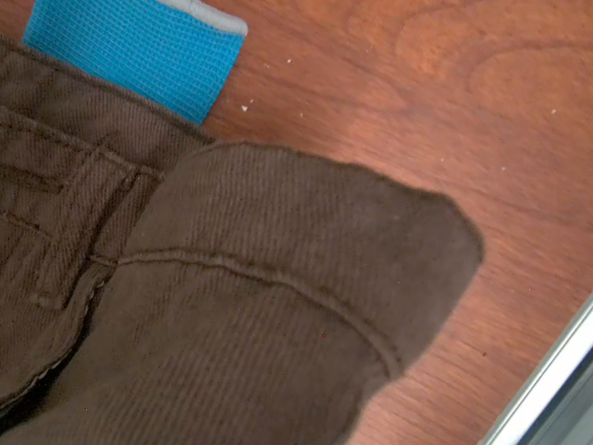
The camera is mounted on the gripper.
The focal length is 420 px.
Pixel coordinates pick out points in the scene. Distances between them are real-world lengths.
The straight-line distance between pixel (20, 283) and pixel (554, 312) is 20.2 centimeters.
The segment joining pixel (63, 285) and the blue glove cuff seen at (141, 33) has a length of 9.2 centimeters.
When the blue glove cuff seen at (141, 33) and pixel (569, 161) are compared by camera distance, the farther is pixel (569, 161).
